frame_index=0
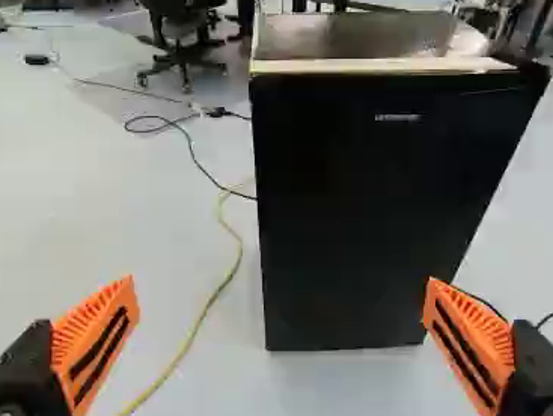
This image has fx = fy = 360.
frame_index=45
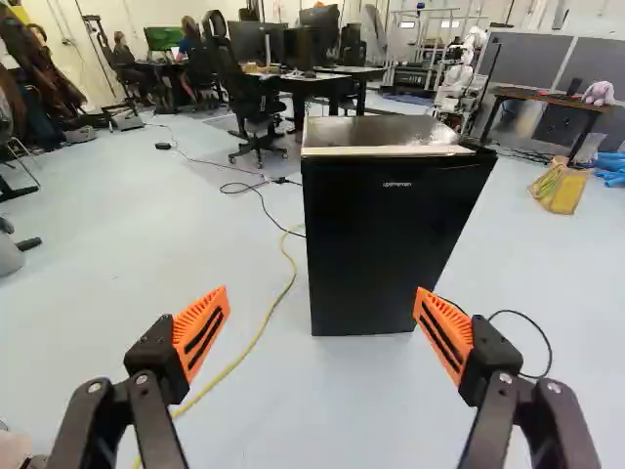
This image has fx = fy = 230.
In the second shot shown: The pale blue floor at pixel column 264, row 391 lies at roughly 0.847 meters from the camera.
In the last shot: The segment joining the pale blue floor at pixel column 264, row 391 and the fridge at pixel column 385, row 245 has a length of 0.684 meters.
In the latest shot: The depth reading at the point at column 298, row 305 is 1.134 meters.
